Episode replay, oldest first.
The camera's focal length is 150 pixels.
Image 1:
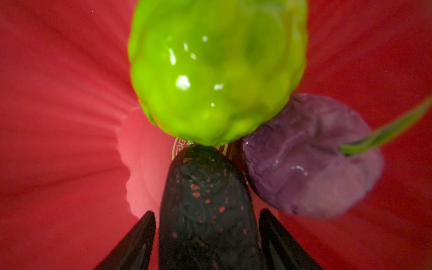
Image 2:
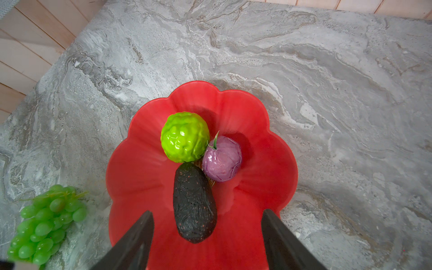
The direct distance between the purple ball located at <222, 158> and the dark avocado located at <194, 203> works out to six centimetres.
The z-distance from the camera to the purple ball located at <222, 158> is nineteen centimetres.
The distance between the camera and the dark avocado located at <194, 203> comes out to eighteen centimetres.
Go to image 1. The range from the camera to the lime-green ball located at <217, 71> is four centimetres.
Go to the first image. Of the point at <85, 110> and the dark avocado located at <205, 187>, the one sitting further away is the point at <85, 110>.
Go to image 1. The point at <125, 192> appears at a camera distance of eleven centimetres.
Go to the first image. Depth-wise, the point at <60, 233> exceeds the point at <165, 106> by four centimetres.
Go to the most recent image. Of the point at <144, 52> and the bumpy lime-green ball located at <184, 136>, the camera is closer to the bumpy lime-green ball located at <184, 136>.
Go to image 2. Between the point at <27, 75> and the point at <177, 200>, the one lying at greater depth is the point at <27, 75>.
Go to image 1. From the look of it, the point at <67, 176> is nine centimetres from the camera.
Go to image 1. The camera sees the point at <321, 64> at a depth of nine centimetres.
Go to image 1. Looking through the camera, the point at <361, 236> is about nine centimetres away.
